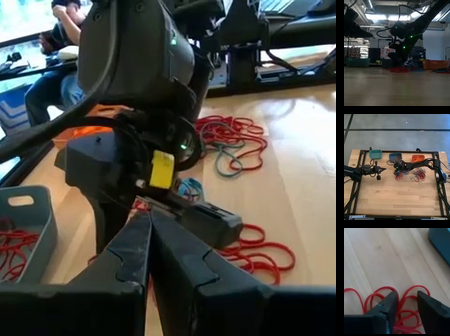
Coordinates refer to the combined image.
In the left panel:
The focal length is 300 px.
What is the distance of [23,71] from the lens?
5.742 feet

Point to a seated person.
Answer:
(70, 88)

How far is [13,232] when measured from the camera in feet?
1.132

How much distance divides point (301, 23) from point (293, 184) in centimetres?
52.8

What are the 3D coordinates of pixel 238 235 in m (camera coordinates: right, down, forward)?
(0.050, 0.048, 0.227)

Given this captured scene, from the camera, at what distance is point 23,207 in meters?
0.339

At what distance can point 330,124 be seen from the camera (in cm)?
48.0

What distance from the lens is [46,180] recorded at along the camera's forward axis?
0.458 meters

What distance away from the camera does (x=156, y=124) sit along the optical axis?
22.2cm

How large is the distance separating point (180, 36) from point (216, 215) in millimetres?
120

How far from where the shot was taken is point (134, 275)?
60 mm

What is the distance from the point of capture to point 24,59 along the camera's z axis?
6.795 ft

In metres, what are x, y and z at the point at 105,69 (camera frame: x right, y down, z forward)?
(-0.038, -0.059, 0.179)

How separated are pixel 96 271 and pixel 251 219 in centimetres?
28.7

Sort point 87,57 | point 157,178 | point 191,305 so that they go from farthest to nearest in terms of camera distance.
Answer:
1. point 157,178
2. point 87,57
3. point 191,305

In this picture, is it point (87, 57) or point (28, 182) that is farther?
point (28, 182)

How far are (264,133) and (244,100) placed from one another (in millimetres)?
150

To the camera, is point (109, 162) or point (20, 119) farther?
point (20, 119)
